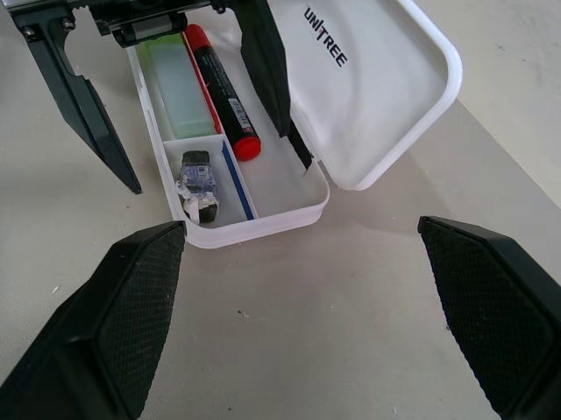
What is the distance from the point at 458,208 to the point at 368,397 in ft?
0.475

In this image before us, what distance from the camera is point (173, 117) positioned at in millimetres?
209

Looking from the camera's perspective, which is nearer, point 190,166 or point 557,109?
point 190,166

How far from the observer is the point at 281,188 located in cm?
20.9

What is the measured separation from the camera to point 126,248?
73 millimetres

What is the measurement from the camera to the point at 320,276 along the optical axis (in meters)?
0.184

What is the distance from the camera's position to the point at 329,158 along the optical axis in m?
0.216

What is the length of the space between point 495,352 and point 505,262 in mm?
18

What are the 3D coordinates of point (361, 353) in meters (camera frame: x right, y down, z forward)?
(0.041, 0.068, 0.163)

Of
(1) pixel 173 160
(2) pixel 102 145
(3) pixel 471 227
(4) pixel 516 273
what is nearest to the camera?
(4) pixel 516 273

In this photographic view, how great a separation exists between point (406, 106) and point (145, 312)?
15.2cm

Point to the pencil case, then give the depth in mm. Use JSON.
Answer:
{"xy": [263, 189], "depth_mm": 206}

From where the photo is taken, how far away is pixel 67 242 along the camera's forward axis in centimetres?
16.8

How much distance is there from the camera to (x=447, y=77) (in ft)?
0.495

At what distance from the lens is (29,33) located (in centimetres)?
13.3

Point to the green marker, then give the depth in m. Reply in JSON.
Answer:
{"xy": [180, 88], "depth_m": 0.221}

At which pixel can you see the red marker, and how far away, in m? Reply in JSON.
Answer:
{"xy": [219, 88], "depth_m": 0.224}

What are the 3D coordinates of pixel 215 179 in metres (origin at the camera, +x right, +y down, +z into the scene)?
(-0.035, -0.017, 0.201)

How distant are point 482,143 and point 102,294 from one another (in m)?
0.310

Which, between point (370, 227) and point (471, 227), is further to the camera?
point (370, 227)
